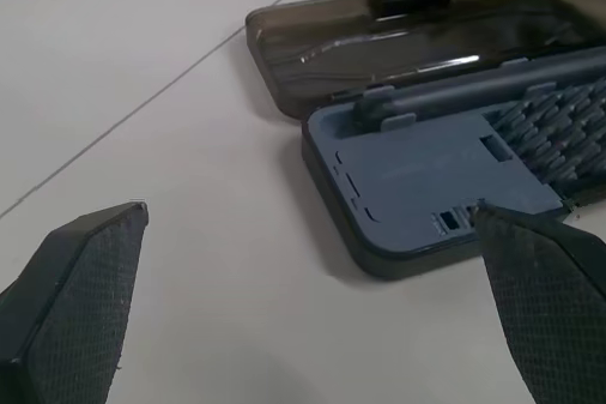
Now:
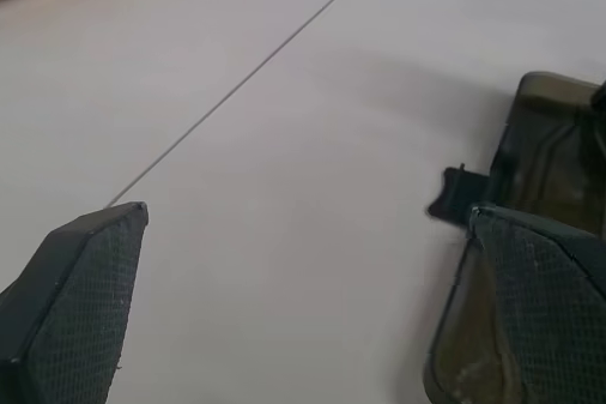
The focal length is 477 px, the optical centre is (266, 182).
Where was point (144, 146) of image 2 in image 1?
[148, 84]
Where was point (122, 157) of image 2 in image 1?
[125, 94]
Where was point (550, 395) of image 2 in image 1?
on the gripper
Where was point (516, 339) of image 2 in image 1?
on the gripper
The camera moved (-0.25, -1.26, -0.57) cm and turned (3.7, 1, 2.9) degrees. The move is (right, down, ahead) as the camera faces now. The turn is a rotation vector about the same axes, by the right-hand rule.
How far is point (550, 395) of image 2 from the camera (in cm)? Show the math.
Match in image 1: it moves with the camera, so can't triangulate
Depth ≈ 7.4 cm
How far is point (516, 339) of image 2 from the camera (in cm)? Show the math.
Match in image 1: it moves with the camera, so can't triangulate
Depth ≈ 8.5 cm
